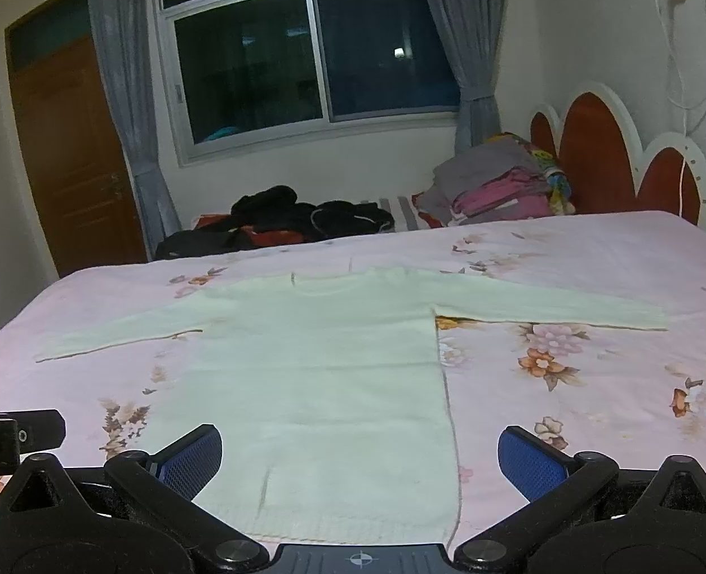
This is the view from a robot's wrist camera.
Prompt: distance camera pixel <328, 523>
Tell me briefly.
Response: Around 0.33 m.

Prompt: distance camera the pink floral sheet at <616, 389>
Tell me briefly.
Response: Around 0.42 m.

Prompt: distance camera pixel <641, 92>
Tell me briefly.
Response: Around 1.15 m.

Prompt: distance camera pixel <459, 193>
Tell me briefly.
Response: Around 1.81 m.

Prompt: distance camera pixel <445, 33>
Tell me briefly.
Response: Around 1.93 m.

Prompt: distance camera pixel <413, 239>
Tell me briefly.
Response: Around 0.93 m.

